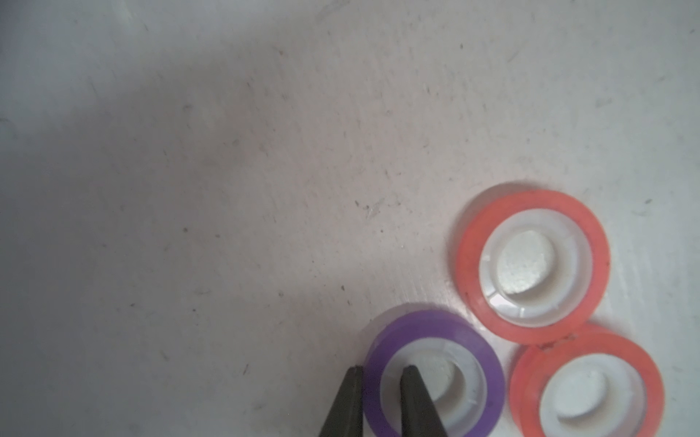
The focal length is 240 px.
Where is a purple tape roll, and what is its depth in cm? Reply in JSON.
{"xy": [431, 326], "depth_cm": 8.7}
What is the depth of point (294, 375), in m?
0.095
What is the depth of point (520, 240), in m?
0.089
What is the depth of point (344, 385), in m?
0.078
